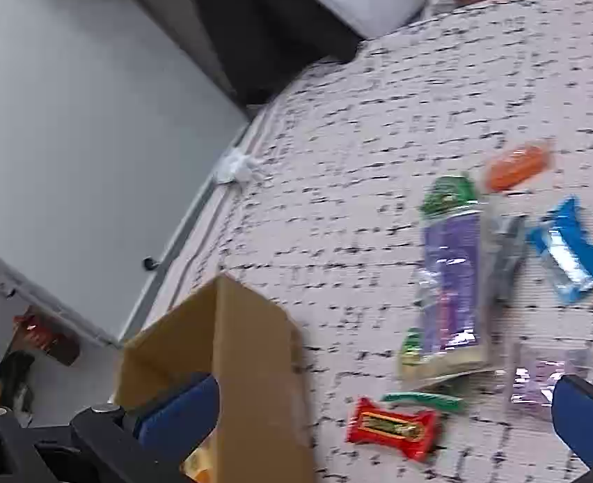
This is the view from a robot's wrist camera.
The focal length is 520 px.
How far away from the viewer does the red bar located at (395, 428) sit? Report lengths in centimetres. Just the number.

31.2

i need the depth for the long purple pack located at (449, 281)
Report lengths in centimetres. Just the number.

30.4

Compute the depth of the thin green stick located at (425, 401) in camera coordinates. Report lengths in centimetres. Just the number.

31.1

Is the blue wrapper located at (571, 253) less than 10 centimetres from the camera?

no

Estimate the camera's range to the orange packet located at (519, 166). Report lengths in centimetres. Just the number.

37.0

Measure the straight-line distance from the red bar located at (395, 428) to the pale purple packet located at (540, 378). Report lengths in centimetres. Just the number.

10.0

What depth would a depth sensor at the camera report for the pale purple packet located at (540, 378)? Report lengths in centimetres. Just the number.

25.9

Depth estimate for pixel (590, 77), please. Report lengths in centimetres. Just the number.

38.1

